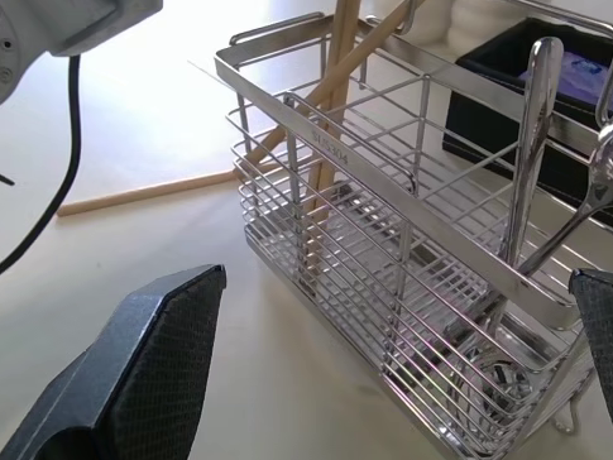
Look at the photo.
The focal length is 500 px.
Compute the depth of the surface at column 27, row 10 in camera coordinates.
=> The image puts the surface at column 27, row 10 at a depth of 20cm.
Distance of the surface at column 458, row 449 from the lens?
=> The z-distance from the camera to the surface at column 458, row 449 is 23cm.
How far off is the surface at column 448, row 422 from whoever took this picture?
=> The distance between the lens and the surface at column 448, row 422 is 24cm.
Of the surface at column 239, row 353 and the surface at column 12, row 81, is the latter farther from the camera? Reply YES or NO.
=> NO
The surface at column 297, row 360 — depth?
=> Seen from the camera, the surface at column 297, row 360 lies at a depth of 28cm.
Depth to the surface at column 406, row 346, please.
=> In camera coordinates, the surface at column 406, row 346 has a depth of 26cm.
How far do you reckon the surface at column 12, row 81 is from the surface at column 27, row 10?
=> The estimated distance from the surface at column 27, row 10 to the surface at column 12, row 81 is 3cm.
